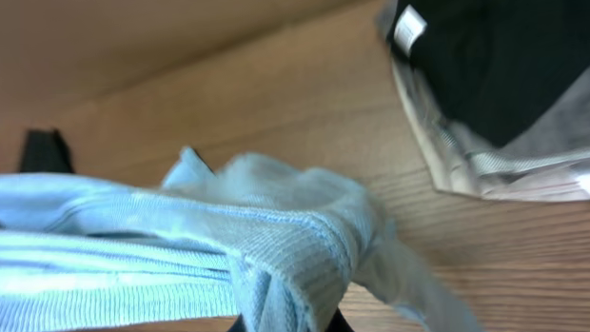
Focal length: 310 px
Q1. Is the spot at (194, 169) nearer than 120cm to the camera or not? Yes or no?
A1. yes

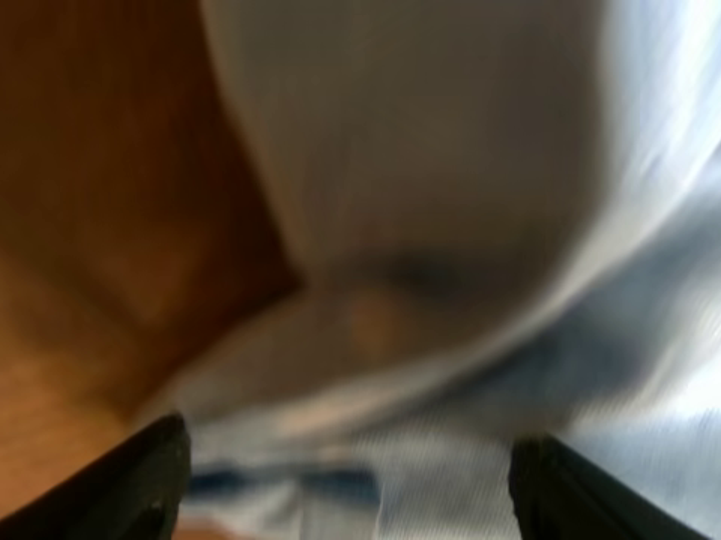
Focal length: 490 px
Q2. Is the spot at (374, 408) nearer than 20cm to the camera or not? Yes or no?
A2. yes

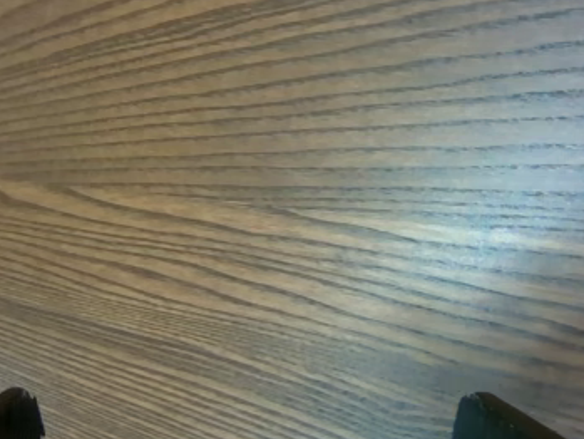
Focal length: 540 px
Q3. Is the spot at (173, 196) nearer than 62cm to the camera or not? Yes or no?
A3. yes

